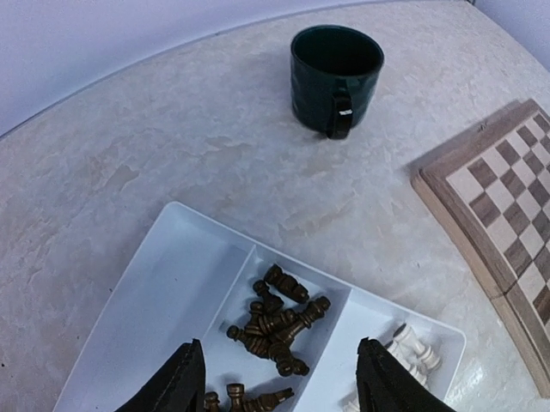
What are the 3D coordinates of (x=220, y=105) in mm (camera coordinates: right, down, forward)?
(-64, -118, 335)

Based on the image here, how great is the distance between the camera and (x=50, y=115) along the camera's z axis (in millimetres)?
347

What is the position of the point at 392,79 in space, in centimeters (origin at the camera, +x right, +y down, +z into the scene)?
(15.2, -16.7, 35.5)

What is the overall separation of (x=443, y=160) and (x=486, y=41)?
38.8 centimetres

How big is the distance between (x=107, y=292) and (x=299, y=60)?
10.65 inches

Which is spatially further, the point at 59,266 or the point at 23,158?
the point at 23,158

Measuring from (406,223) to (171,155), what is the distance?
246mm

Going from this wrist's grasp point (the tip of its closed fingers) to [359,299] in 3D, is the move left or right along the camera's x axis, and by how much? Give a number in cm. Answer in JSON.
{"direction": "right", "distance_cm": 6.4}

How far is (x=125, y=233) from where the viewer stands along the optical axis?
0.881ft

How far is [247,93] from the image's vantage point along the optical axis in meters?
0.342

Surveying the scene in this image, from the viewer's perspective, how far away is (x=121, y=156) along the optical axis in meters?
0.308

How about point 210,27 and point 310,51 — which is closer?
point 310,51

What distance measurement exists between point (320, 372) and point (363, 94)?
241 mm

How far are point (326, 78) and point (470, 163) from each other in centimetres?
17.3

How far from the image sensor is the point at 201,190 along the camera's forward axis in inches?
11.28

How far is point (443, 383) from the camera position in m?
0.183

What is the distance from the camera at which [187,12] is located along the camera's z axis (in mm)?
371

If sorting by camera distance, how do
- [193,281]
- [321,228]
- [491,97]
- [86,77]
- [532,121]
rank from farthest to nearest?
1. [86,77]
2. [491,97]
3. [532,121]
4. [321,228]
5. [193,281]

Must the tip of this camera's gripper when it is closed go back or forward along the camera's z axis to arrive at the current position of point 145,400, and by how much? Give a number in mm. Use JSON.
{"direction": "back", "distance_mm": 35}

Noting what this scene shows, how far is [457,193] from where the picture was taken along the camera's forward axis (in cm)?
25.3

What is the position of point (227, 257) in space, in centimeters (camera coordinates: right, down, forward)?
(-4.1, 4.3, 25.4)

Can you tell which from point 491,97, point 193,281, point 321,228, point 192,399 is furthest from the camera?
point 491,97

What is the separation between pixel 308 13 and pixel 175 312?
472 mm

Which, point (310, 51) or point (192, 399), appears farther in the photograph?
point (310, 51)

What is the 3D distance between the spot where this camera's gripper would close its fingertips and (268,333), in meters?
0.130

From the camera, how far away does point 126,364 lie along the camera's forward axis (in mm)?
213

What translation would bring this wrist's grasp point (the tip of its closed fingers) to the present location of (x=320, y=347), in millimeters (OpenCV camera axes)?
(33, 57, 120)
